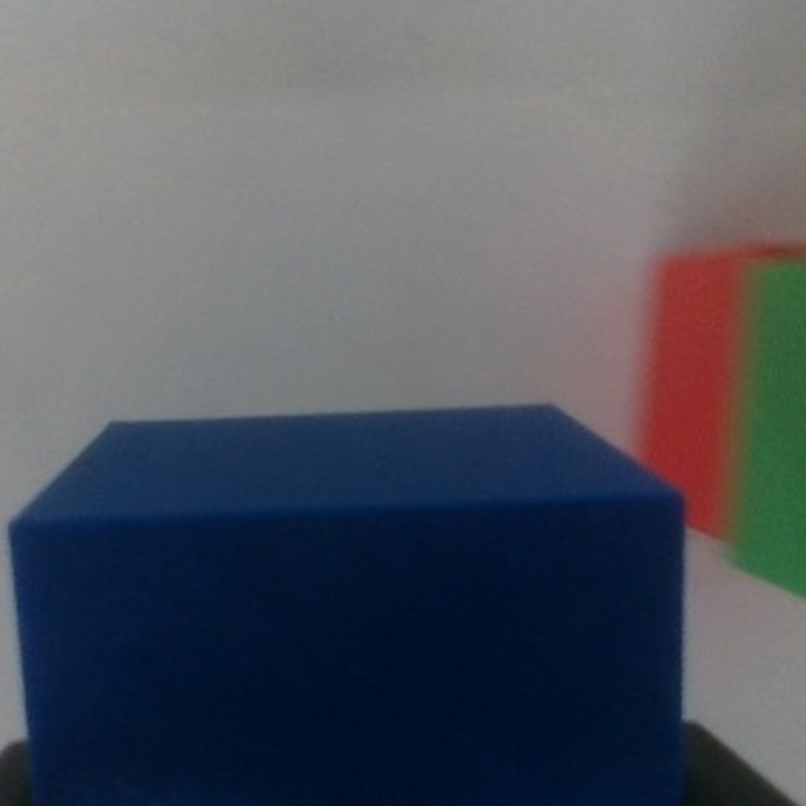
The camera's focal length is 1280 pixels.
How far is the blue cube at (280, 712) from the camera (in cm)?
10.2
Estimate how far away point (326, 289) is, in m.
0.248
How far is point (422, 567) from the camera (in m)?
0.100
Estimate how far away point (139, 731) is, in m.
0.099
